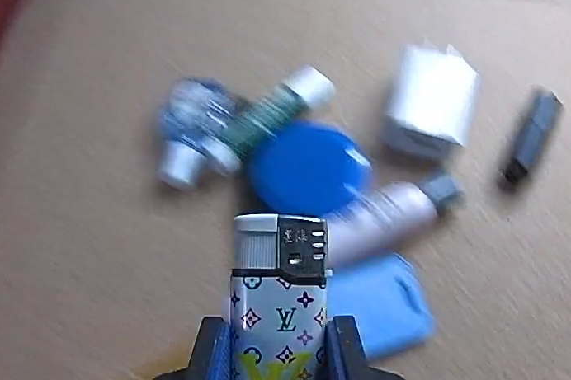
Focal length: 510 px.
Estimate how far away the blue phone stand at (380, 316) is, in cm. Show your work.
True size ≈ 4.0 cm
Opposite edges: (360, 263), (395, 354)
Size in pixels = sqrt((395 - 360)^2 + (354 - 263)^2) = 97 px
Depth = focal length * true size / size in pixels = 510 * 4.0 / 97 = 21.0 cm
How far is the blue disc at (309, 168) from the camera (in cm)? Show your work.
True size ≈ 5.4 cm
Opposite edges: (246, 163), (370, 173)
Size in pixels = sqrt((370 - 246)^2 + (173 - 163)^2) = 124 px
Depth = focal length * true size / size in pixels = 510 * 5.4 / 124 = 22.2 cm
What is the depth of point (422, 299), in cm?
20.1
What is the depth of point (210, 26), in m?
0.283
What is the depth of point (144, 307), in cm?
21.0
